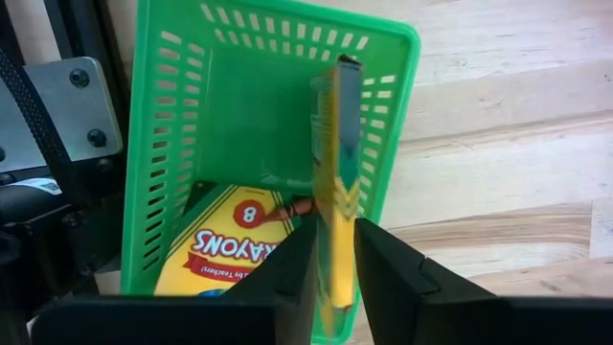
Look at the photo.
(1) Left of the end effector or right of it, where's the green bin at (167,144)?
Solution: left
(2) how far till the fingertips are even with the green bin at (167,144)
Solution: about 0.048 metres
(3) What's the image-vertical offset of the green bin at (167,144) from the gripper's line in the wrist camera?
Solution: 0.019 metres up
